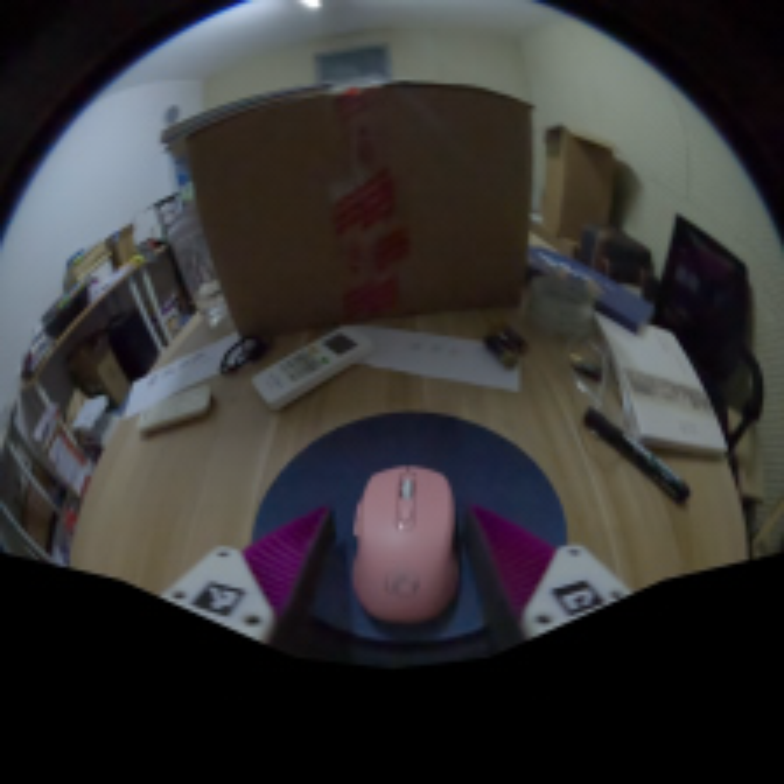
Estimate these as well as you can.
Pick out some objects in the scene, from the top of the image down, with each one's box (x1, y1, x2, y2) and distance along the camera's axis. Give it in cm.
- cardboard box: [186, 84, 532, 336], 28.7 cm
- cardboard box: [542, 126, 616, 242], 119.3 cm
- clear plastic container: [168, 203, 228, 326], 38.3 cm
- clear plastic container: [528, 276, 595, 340], 32.7 cm
- white remote control: [252, 326, 371, 410], 31.1 cm
- white paper sheet: [360, 326, 522, 392], 33.2 cm
- white paper sheet: [126, 332, 238, 416], 37.1 cm
- white remote control: [136, 385, 210, 434], 29.6 cm
- dark blue round mat: [252, 413, 567, 644], 22.7 cm
- pink computer mouse: [354, 466, 458, 623], 14.7 cm

